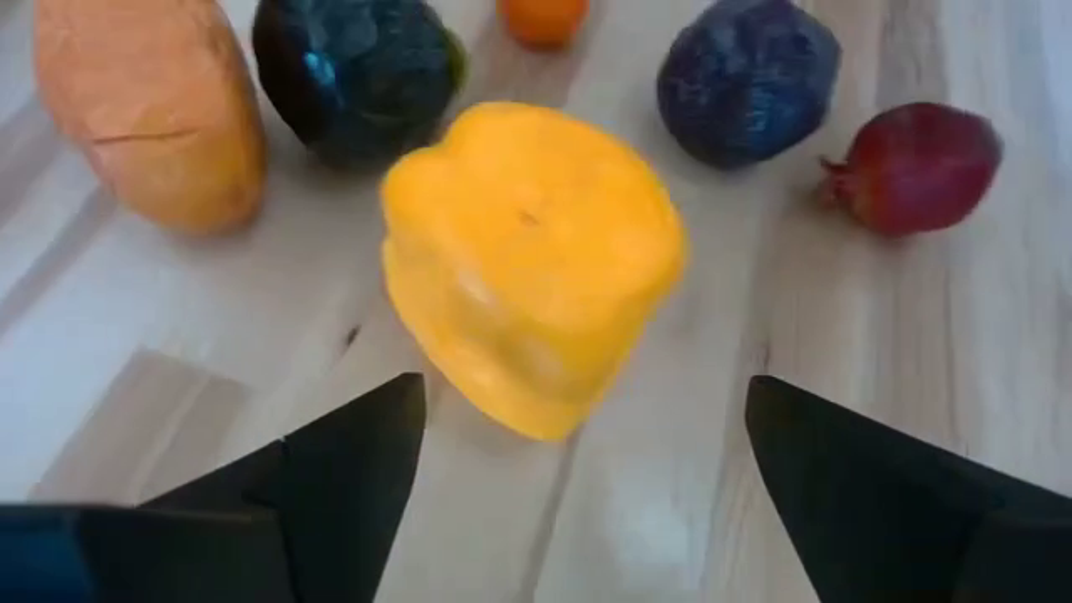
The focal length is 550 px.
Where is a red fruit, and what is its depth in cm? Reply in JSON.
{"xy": [913, 164], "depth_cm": 17.7}
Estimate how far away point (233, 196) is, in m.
0.159
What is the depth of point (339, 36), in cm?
15.4
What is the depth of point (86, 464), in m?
0.144
